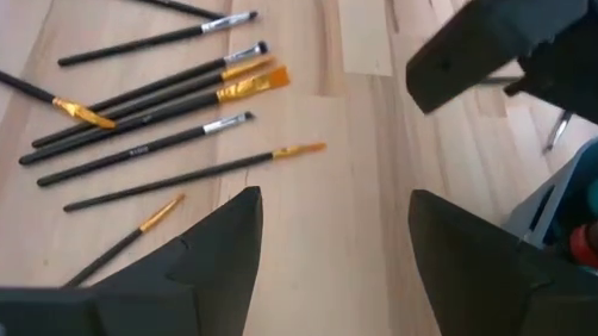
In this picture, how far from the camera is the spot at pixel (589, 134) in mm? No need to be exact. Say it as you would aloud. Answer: three hundred sixteen millimetres
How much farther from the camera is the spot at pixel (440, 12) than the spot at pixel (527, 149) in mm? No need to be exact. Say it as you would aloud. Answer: fifty-six millimetres
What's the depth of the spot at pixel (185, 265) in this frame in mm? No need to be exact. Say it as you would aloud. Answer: sixty-five millimetres
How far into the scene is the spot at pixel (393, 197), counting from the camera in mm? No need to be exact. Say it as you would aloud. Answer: two hundred sixty-four millimetres
